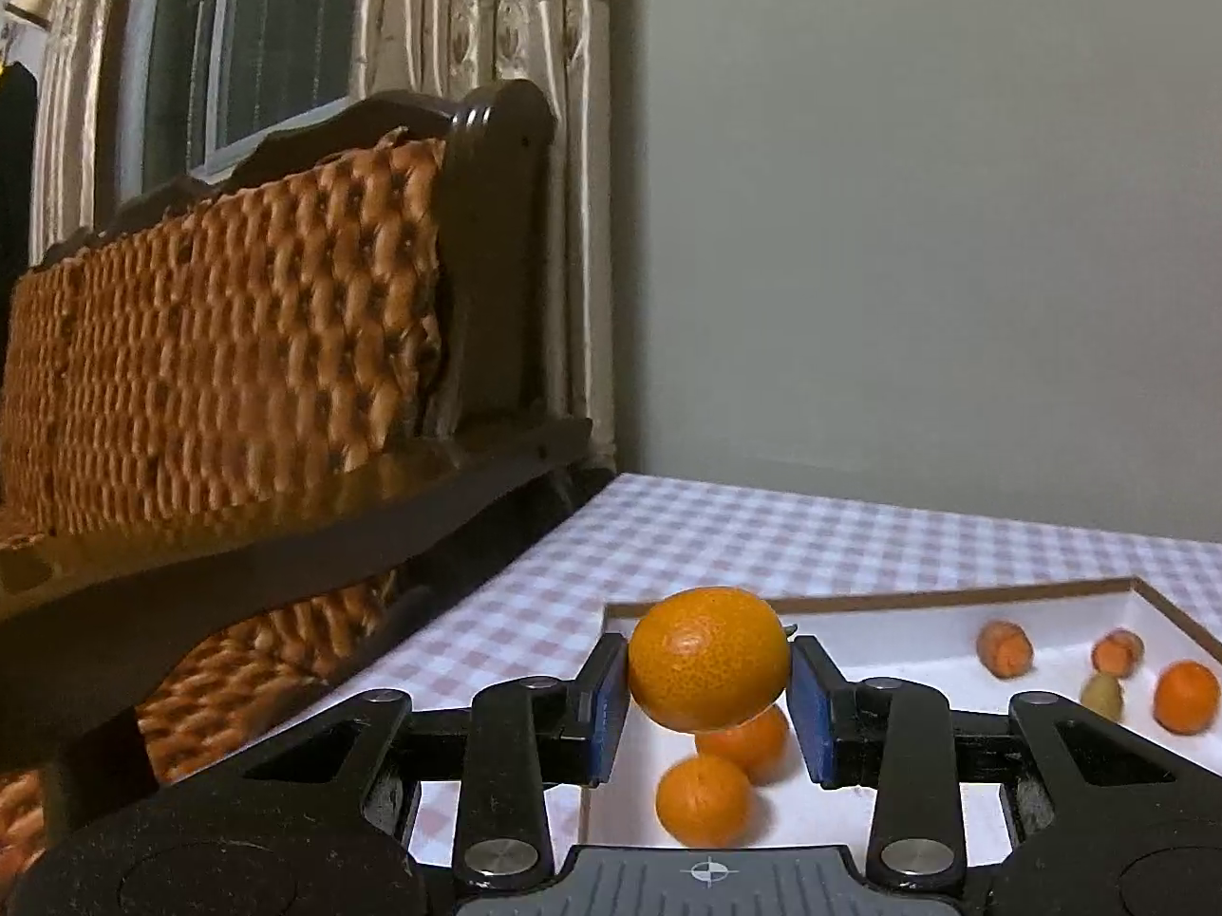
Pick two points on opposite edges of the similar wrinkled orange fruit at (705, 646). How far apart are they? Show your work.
Actual size: about 3.0 cm
Opposite edges: (696, 589), (719, 729)
Size in the image = sqrt((719 - 696)^2 + (729 - 589)^2) = 142 px
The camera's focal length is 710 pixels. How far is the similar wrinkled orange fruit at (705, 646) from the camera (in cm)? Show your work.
Depth = focal length * actual size / size in the image = 710 * 3.0 / 142 = 15.0 cm
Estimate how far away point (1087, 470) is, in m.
0.613
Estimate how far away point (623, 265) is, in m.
0.722
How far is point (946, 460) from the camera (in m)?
0.661
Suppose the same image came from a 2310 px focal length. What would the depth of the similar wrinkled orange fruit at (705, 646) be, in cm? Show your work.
Depth = focal length * actual size / size in the image = 2310 * 3.0 / 142 = 48.8 cm
